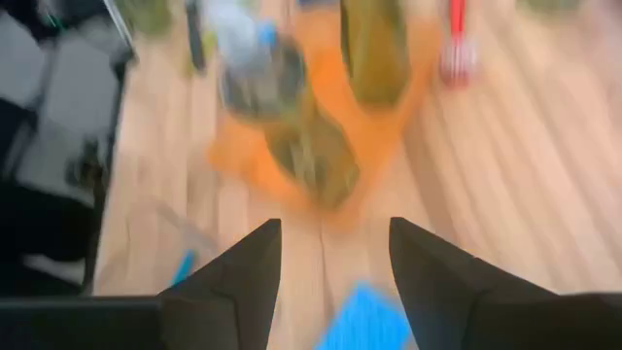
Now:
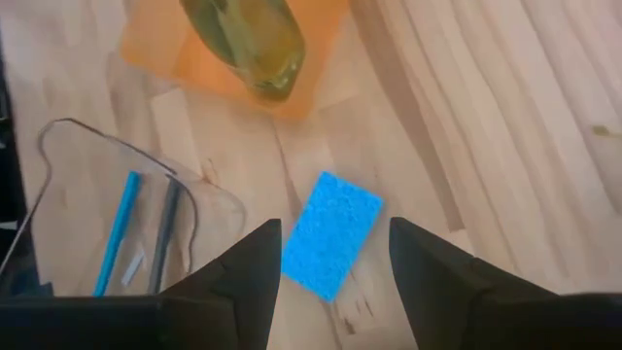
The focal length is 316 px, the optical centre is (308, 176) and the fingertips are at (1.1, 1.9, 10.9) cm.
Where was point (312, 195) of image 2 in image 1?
[347, 301]
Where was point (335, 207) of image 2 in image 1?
[368, 317]
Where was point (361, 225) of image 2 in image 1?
[391, 341]
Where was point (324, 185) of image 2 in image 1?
[359, 293]
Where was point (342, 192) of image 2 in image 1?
[376, 301]
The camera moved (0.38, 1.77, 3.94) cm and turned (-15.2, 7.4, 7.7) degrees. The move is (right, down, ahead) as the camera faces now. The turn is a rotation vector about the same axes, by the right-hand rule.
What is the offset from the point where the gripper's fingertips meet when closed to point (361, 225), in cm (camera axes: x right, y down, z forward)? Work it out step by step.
In image 1: (391, 341)
Lens distortion: small, but the point shifts too little to triangulate reliably
Depth by eye ≈ 28.3 cm
Right of the camera = (x - centre x) · depth / focal length = (361 - 308) · 28.3 / 316 = 4.7 cm
Down from the camera = (y - centre y) · depth / focal length = (225 - 176) · 28.3 / 316 = 4.4 cm
Offset = (right, down, depth) - fingertips = (4.7, 4.4, 28.3) - (1.1, 1.9, 10.9) = (3.6, 2.5, 17.4) cm
Between the fingers? no
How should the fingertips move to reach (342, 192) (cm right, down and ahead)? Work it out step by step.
In image 1: (376, 301)
Lens distortion: small, but the point shifts too little to triangulate reliably
Depth by eye ≈ 29.0 cm
Right of the camera = (x - centre x) · depth / focal length = (342 - 308) · 29.0 / 316 = 3.1 cm
Down from the camera = (y - centre y) · depth / focal length = (192 - 176) · 29.0 / 316 = 1.5 cm
Offset = (right, down, depth) - fingertips = (3.1, 1.5, 29.0) - (1.1, 1.9, 10.9) = (2.0, -0.4, 18.1) cm
Between the fingers? no
